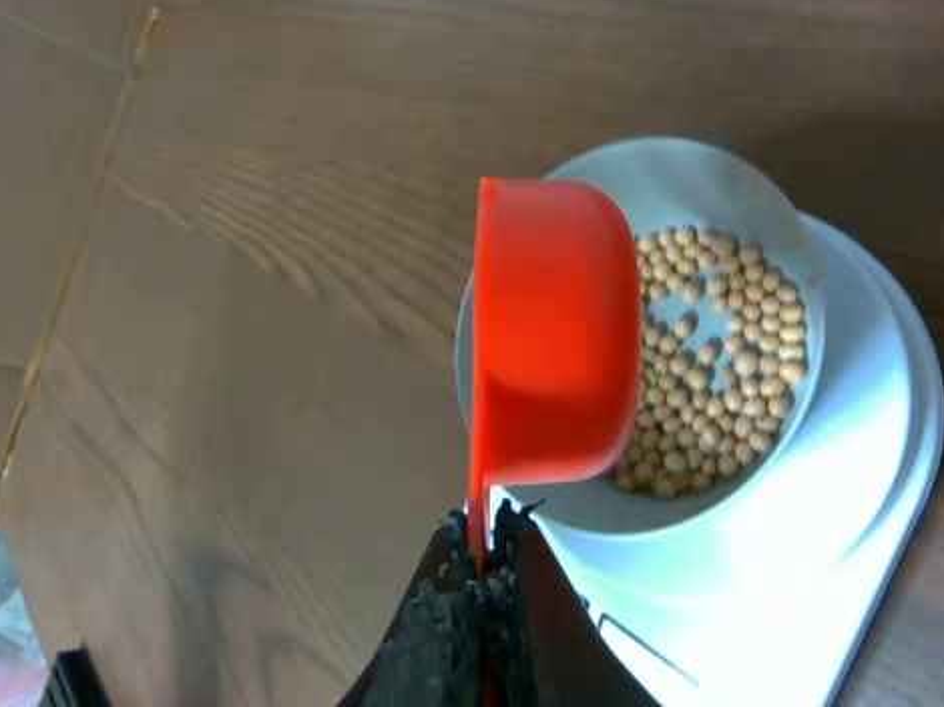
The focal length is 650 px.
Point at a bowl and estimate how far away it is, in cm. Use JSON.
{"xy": [677, 183], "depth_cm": 20.7}
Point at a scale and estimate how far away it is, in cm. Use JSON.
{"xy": [730, 633], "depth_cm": 21.4}
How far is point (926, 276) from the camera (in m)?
0.216
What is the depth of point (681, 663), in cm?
22.3
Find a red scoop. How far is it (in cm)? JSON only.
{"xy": [557, 274], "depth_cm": 10.3}
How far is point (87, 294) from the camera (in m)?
0.743
